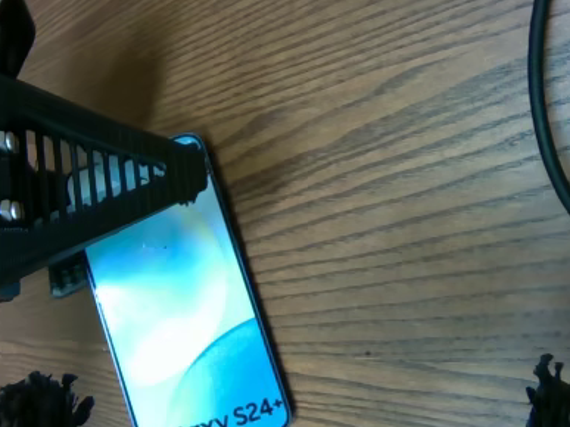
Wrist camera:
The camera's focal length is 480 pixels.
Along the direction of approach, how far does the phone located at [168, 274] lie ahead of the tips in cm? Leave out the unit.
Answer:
13.0
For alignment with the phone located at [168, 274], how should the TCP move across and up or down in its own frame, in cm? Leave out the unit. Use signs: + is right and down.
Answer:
[-6.6, 4.6]
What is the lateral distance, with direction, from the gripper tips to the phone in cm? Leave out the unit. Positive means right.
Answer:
-6.6
